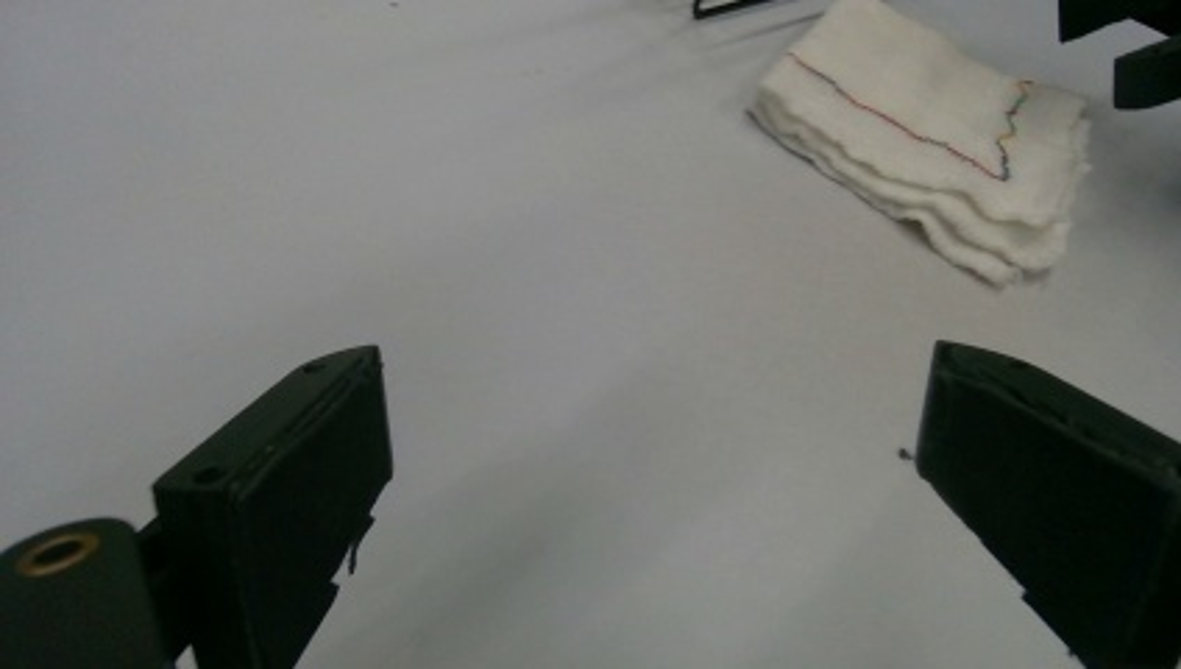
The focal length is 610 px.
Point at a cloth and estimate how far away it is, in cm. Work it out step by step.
Position in the image: (928, 132)
Endpoints: (779, 63), (1068, 207)
Apparent span = √((1068 - 779)² + (207 - 63)²) = 323 px
True span ≈ 14.2 cm
Depth = focal length × true span / apparent span = 610 × 14.2 / 323 = 26.8 cm
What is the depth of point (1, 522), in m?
0.138
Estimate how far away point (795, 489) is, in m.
0.172
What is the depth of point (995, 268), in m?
0.241
